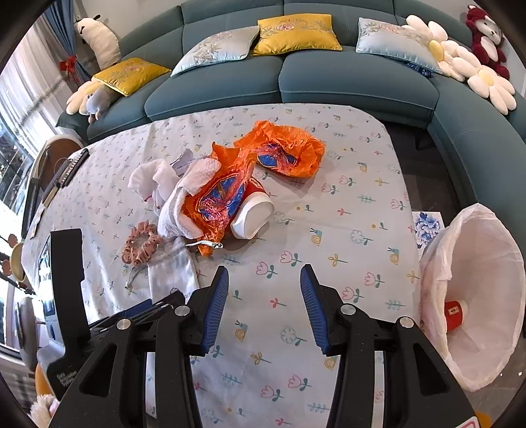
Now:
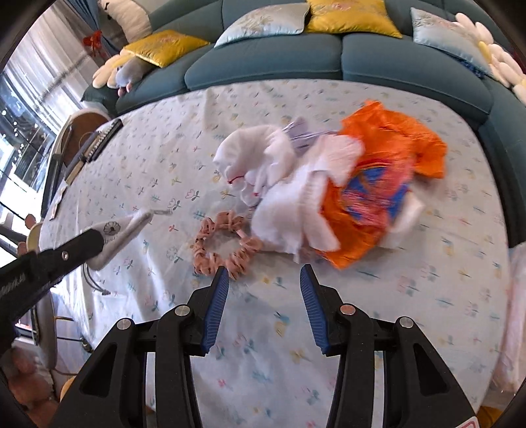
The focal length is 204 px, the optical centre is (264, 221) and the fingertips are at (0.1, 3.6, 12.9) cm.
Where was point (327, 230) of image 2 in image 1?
[193, 227]
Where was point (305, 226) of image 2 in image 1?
[177, 225]
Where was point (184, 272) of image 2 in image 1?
[119, 265]
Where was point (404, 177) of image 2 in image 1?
[243, 181]
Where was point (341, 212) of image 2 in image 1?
[197, 213]
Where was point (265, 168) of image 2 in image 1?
[157, 189]
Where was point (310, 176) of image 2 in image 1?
[176, 191]
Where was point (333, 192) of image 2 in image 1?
[195, 200]
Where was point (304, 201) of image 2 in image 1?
[172, 208]
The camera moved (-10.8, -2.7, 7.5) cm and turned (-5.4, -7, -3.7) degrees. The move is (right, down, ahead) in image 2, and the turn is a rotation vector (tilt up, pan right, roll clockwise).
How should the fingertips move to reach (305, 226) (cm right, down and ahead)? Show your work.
In image 1: (177, 225)
Lens distortion: too large to triangulate
Estimated depth ≈ 15.5 cm
Right of the camera = (x - centre x) · depth / focal length = (305 - 264) · 15.5 / 204 = 3.1 cm
Down from the camera = (y - centre y) · depth / focal length = (226 - 221) · 15.5 / 204 = 0.4 cm
Offset = (right, down, depth) - fingertips = (3.1, 0.4, 15.5) - (0.1, 3.6, 12.9) = (3.0, -3.2, 2.6) cm
Between the fingers? no
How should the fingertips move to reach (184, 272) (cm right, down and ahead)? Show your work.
In image 1: (119, 265)
Lens distortion: too large to triangulate
Estimated depth ≈ 21.1 cm
Right of the camera ≈ -8.9 cm
Down from the camera ≈ 5.7 cm
Offset = (right, down, depth) - fingertips = (-8.9, 5.7, 21.1) - (0.1, 3.6, 12.9) = (-9.0, 2.1, 8.2) cm
Between the fingers? no
